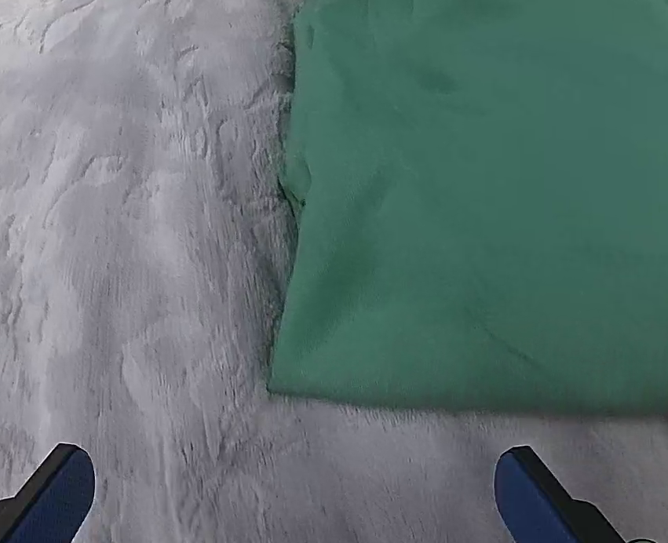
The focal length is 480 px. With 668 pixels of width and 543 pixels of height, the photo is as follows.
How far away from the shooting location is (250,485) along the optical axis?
0.200 metres

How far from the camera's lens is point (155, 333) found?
215 millimetres

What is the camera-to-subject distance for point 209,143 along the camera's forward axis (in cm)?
24.1

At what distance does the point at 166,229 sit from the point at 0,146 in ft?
0.427

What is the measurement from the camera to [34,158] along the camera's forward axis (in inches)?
9.20

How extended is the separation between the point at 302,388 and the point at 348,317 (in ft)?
0.123

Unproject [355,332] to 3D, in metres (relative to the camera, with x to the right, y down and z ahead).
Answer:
(0.010, 0.026, 0.207)

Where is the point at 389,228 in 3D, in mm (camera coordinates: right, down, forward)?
(25, -19, 212)

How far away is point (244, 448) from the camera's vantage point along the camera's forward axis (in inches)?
8.05

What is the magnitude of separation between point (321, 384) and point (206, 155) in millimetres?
129

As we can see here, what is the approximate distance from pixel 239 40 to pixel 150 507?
257 mm

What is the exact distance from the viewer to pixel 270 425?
208 mm

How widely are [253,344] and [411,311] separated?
0.239 ft

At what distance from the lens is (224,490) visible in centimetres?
19.9

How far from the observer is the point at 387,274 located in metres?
0.209

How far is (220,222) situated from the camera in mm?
229

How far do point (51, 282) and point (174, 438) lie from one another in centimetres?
10.3

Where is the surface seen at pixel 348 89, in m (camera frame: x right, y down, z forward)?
(0.009, -0.091, 0.230)
